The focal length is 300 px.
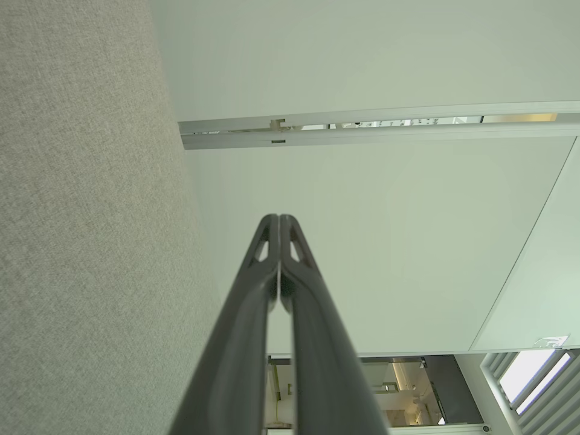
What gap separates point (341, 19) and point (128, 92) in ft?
1.686

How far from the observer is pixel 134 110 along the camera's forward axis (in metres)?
0.259

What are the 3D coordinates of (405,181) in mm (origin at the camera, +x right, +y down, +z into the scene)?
(313, -99, 813)

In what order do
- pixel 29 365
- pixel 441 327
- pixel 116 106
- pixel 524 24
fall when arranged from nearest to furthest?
1. pixel 29 365
2. pixel 116 106
3. pixel 524 24
4. pixel 441 327

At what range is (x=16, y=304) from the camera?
5.59 inches

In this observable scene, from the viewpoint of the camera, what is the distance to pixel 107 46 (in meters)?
0.221

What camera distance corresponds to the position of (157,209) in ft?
0.988

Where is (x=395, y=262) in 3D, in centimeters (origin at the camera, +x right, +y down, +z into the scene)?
(34.4, 14.5, 98.2)

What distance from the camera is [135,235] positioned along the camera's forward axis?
0.257 metres

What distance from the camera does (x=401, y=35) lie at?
60.8 cm

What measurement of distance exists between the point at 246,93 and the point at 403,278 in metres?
0.781

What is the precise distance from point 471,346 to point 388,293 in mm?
477

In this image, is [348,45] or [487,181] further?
[487,181]

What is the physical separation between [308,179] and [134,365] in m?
0.628

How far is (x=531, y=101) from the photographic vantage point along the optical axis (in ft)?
2.284

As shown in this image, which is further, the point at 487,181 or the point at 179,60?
the point at 487,181

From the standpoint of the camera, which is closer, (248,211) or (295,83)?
(295,83)

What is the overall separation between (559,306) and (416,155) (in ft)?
2.854

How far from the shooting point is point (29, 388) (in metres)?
0.150

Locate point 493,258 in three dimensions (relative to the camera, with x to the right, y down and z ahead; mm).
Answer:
(639, 127, 951)

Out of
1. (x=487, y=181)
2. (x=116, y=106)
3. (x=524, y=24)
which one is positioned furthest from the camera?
(x=487, y=181)

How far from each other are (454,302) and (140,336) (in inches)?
43.28

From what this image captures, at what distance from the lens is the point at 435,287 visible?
41.56 inches
